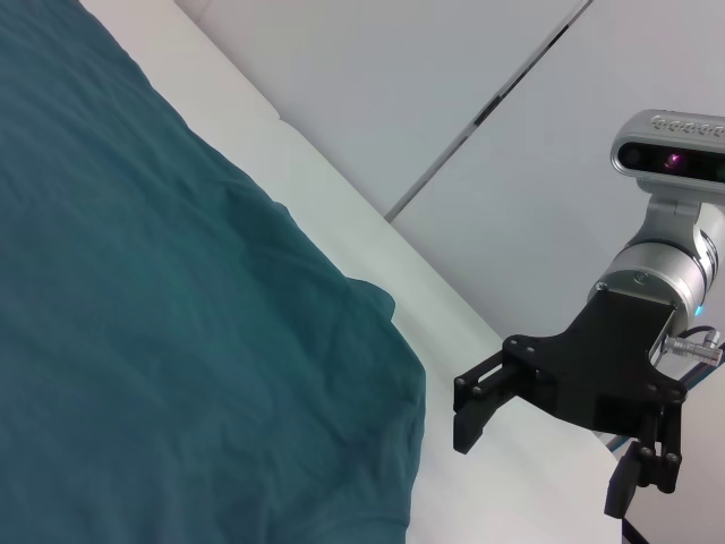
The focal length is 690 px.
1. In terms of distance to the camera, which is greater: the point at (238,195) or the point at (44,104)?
the point at (238,195)
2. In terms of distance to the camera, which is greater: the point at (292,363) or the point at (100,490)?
the point at (292,363)
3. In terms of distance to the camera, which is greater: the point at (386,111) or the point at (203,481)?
the point at (386,111)
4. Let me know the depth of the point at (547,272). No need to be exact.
about 816 millimeters
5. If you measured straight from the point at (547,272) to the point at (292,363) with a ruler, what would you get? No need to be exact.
about 470 millimeters
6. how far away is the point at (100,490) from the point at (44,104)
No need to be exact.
about 298 millimeters
